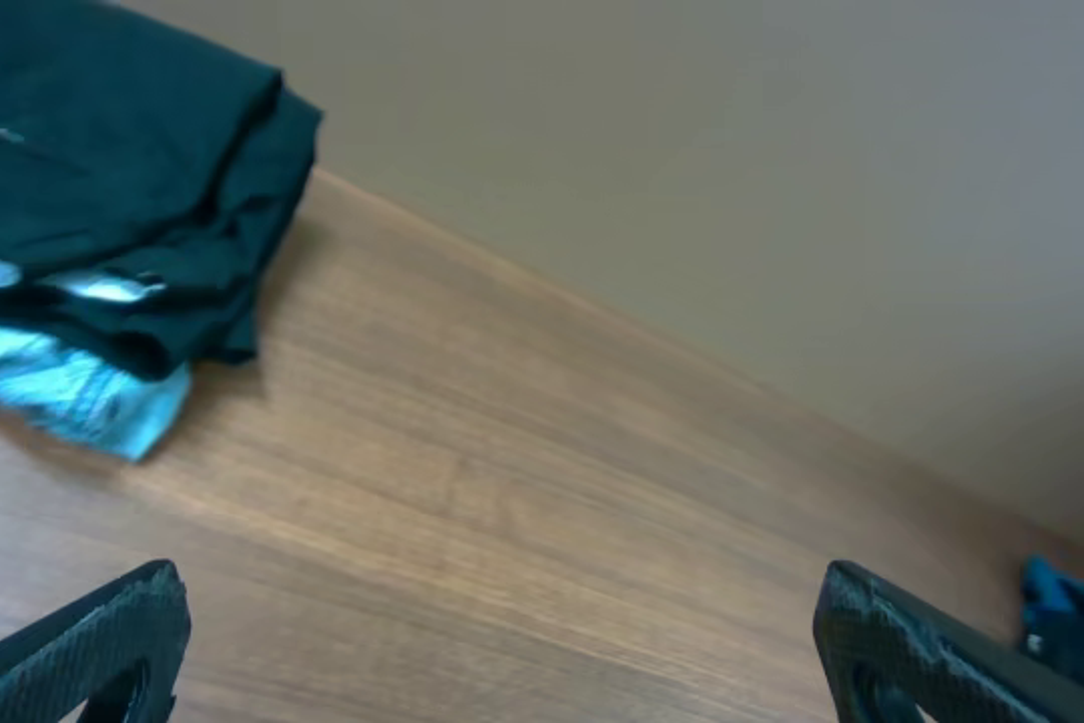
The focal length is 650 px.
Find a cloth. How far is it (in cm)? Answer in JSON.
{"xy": [107, 410], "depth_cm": 26.6}
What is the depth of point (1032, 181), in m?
0.554
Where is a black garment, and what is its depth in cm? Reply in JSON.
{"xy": [85, 143], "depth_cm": 34.0}
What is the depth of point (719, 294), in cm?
64.1
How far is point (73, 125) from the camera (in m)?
0.346
